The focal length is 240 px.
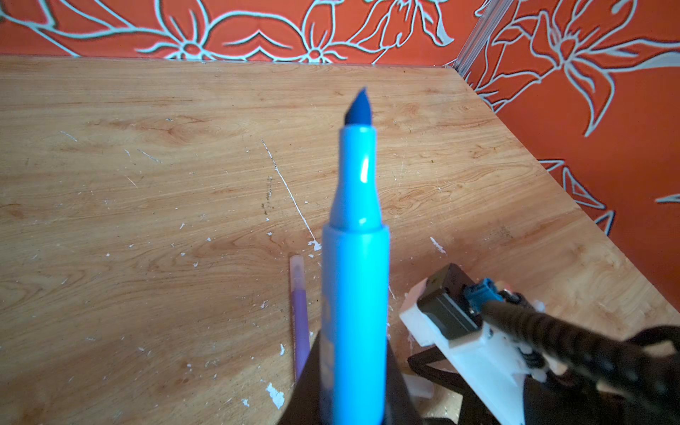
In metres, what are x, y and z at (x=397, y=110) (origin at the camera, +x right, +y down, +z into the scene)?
(0.106, -0.180, 0.492)

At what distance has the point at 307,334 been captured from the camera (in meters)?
0.234

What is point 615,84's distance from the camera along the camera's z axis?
1.527 ft

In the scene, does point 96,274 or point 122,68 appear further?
point 122,68

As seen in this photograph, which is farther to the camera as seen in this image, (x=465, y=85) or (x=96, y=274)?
(x=465, y=85)

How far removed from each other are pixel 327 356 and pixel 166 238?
0.902ft

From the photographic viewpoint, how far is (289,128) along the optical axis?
15.15 inches

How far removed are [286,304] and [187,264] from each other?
0.109 m

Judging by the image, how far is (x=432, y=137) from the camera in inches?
18.66

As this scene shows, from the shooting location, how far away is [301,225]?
30.3 cm

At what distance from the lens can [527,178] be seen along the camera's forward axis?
0.485 metres

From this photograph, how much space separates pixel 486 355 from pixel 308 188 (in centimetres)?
25.8

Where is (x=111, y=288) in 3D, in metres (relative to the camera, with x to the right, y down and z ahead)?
(-0.217, 0.072, 0.220)

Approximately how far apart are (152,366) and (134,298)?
0.059m

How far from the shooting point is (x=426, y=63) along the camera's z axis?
2.198ft

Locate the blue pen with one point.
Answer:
(355,294)

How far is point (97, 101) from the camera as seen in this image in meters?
0.318

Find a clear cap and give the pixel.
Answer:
[297, 270]

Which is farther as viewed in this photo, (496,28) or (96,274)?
(496,28)
